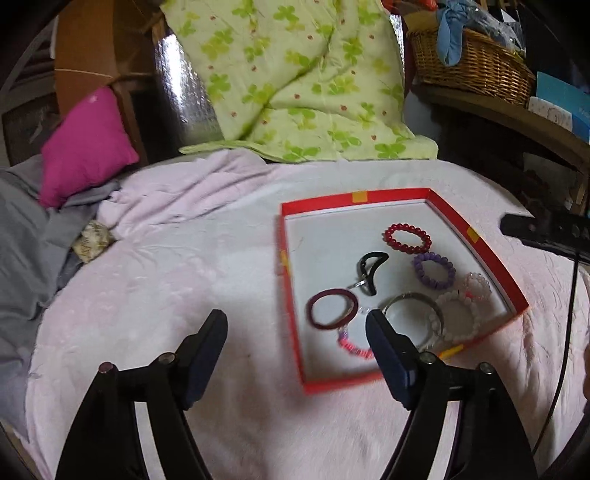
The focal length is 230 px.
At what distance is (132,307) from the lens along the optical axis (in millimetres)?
250

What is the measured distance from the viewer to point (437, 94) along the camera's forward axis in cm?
55.4

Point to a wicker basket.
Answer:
(468, 62)

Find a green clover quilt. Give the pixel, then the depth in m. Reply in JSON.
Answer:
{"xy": [295, 81], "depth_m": 0.637}

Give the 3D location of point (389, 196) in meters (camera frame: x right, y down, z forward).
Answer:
(0.157, -0.095, 0.344)

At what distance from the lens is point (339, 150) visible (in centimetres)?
60.2

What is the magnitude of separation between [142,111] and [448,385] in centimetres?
103.9

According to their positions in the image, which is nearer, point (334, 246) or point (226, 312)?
point (226, 312)

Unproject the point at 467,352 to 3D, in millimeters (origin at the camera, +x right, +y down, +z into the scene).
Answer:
(169, 96, 158)

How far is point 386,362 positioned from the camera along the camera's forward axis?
0.079 metres

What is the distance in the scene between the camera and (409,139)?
0.608 metres

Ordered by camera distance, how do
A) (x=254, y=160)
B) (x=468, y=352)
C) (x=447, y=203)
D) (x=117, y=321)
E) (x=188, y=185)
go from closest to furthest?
(x=468, y=352) < (x=117, y=321) < (x=447, y=203) < (x=188, y=185) < (x=254, y=160)

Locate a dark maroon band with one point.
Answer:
(332, 308)

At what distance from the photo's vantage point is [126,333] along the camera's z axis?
21.8cm

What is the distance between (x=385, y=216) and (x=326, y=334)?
0.702ft

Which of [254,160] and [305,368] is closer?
[305,368]

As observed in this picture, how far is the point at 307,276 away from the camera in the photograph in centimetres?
25.8

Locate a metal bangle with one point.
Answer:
(412, 310)

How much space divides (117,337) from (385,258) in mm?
356

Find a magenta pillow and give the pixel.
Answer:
(85, 144)

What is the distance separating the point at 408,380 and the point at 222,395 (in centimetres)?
17.0

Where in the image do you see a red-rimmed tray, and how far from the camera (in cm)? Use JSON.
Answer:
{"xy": [475, 236], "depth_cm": 24.1}

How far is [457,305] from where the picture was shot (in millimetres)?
197
